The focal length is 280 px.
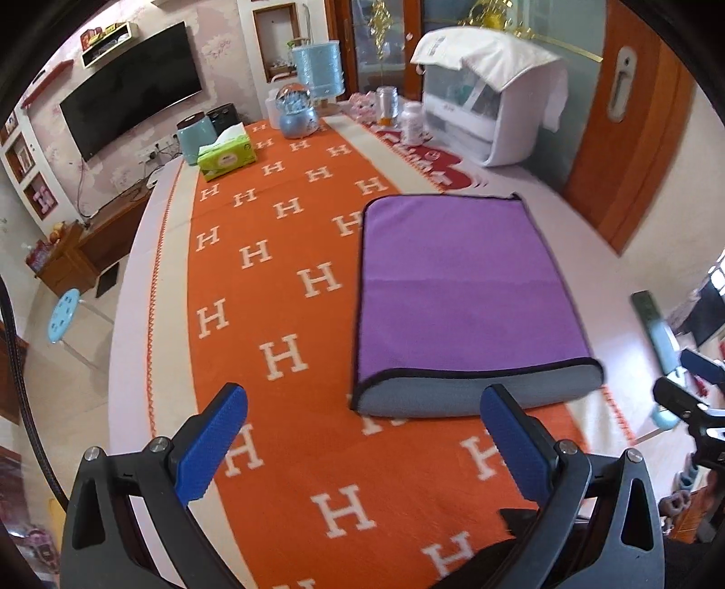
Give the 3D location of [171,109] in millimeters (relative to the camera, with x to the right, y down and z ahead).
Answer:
(-1371, -1429, 1265)

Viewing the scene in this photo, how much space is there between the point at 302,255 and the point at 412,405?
244 millimetres

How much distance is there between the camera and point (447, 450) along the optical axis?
227 millimetres

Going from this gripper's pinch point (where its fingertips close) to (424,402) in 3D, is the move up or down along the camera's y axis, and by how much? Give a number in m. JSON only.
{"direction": "down", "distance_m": 0.053}

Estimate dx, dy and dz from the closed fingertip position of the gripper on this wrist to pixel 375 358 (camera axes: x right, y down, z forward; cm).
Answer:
(1.5, 1.7, 14.9)

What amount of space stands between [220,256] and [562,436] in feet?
1.679

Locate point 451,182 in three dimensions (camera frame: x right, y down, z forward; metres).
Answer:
(0.168, -0.229, 0.457)

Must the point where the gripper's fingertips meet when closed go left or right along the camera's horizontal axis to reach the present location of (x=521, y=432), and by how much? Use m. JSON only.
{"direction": "right", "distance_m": 0.053}

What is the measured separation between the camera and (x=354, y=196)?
0.441 meters

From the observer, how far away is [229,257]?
38.4cm

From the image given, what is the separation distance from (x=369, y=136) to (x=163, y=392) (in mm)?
665

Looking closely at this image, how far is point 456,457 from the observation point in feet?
0.730

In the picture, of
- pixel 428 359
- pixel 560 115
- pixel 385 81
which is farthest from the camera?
pixel 385 81

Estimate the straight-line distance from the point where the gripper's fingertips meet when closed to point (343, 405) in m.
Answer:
0.144

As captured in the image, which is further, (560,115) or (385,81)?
(385,81)

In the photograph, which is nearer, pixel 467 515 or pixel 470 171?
pixel 467 515

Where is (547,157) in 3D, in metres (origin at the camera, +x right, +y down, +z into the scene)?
(0.425, -0.341, 0.462)

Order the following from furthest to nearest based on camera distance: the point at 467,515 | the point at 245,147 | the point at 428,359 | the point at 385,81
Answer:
the point at 385,81 > the point at 245,147 > the point at 428,359 > the point at 467,515

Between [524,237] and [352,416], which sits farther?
[524,237]

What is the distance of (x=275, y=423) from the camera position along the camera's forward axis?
25.2 cm

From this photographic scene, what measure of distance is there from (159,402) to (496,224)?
532mm

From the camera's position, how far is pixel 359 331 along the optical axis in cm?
29.9

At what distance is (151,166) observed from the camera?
1.488m

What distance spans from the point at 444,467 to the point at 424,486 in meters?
0.025

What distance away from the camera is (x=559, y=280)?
12.60 inches

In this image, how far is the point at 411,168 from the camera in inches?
19.13

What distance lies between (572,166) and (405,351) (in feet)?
1.740
